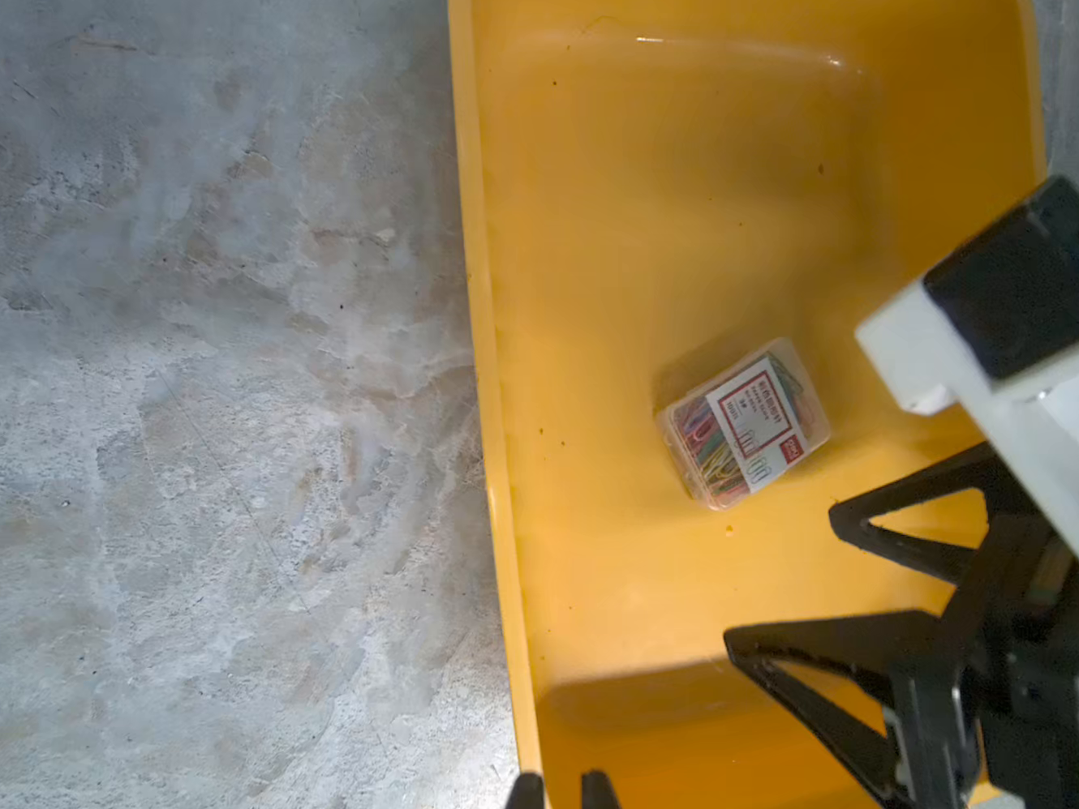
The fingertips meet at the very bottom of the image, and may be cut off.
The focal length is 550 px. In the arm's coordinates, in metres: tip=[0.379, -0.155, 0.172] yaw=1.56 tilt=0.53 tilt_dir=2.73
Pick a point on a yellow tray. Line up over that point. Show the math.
Yellow tray: at (729, 157)
Where the gripper would land: (500, 647)
Gap right in the picture ≈ 0.122 m
Gap up in the picture ≈ 0.206 m
Picture right, in the arm's axes = (cos(yaw), sin(yaw)) = (cos(1.56), sin(1.56)) = (0.011, 1.000)
Picture up, in the arm's axes = (-sin(yaw), cos(yaw)) = (-1.000, 0.011)
Move = gap right * picture right + gap up * picture up = 0.122 * (0.011, 1.000) + 0.206 * (-1.000, 0.011) = (-0.205, 0.124) m
New position = tip + move = (0.379, -0.155) + (-0.205, 0.124) = (0.174, -0.031) m
Distance to move = sqrt((-0.205)^2 + 0.124^2) = 0.240 m
Lined up before moving (within 0.02 m)? 0.240 >= 0.02, so no
